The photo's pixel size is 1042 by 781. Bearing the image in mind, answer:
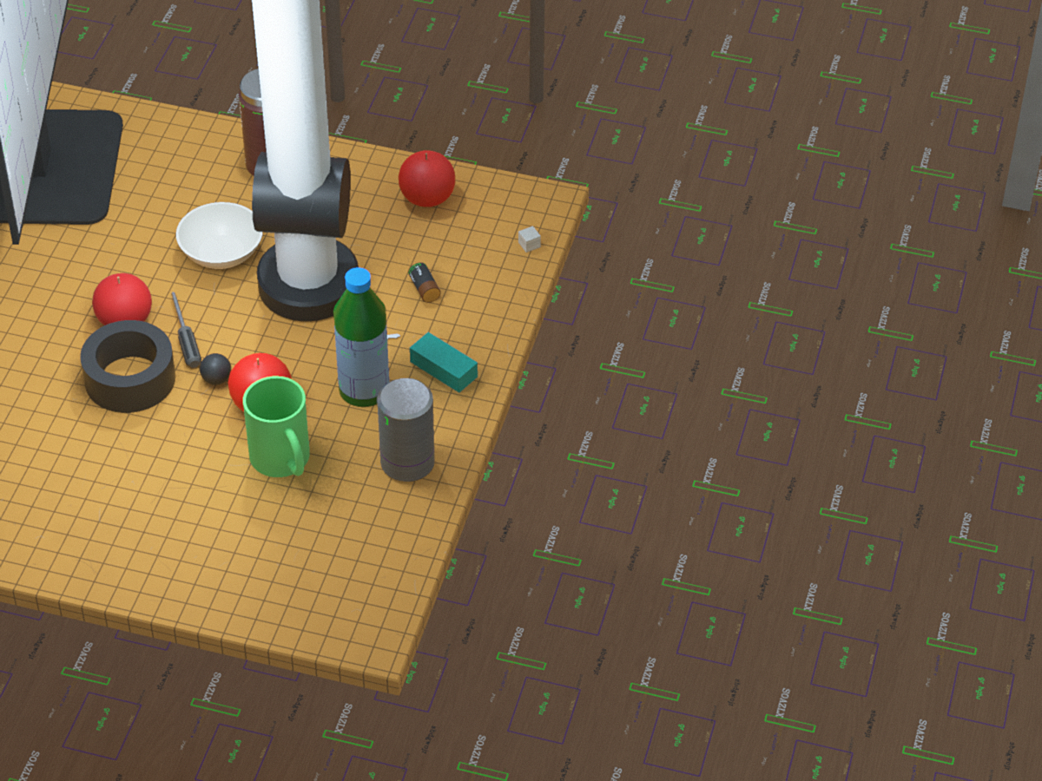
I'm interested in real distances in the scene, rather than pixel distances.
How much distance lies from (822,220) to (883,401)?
0.450 m

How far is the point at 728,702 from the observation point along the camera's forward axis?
13.403 feet

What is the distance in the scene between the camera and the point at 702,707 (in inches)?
160.57

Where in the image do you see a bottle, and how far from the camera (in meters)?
[360, 341], 3.170 meters

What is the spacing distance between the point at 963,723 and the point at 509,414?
95.0cm

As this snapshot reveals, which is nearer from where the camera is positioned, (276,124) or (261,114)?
(276,124)

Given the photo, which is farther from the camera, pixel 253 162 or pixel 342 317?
pixel 253 162

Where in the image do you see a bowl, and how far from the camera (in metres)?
(218, 235), 3.454 metres

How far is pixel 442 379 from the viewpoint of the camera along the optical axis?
129.24 inches

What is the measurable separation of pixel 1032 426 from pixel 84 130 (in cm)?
176.6

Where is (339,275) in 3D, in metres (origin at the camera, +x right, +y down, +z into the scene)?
(-0.233, -0.147, 3.363)

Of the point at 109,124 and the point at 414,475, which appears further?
the point at 109,124

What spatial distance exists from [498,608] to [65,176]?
3.603ft

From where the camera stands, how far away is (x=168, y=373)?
3248 millimetres

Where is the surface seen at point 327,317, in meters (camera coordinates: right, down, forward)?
(-0.247, -0.094, 3.353)

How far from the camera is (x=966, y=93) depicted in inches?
198.75

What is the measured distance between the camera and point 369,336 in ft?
10.389

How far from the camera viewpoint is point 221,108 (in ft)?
16.423

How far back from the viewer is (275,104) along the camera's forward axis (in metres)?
3.116
